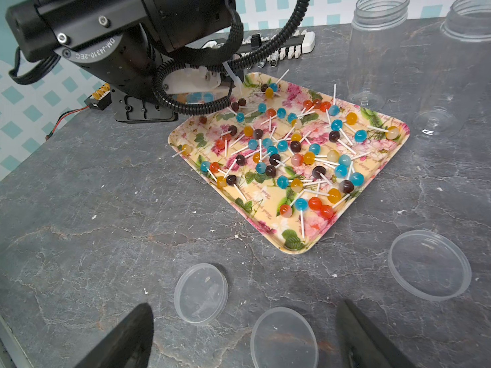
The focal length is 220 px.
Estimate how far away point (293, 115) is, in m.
0.33
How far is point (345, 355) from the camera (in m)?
0.09
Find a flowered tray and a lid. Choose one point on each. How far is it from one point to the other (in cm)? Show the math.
Flowered tray: at (194, 133), depth ~ 39.4 cm
Lid: at (283, 337), depth ~ 19.7 cm
Gap in the image plane ~ 24.7 cm
Depth gap = 39.4 - 19.7 = 19.7 cm
Distance = sqrt(gap in the image plane**2 + depth gap**2) = sqrt(24.7**2 + 19.7**2) = 31.6 cm
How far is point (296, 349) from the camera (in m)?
0.19
